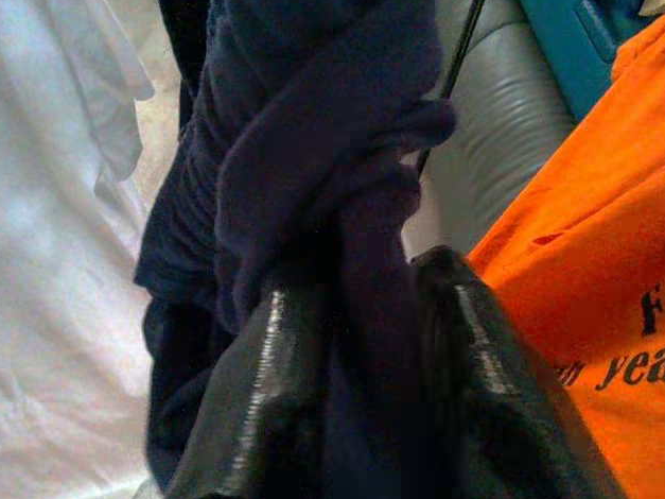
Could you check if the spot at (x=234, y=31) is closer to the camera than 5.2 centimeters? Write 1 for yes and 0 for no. 0
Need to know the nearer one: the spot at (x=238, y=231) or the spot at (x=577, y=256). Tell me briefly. I'd say the spot at (x=238, y=231).
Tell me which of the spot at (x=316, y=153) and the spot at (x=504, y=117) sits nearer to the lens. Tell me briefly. The spot at (x=316, y=153) is closer.
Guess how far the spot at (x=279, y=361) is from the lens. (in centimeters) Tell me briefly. 6.3 centimeters.
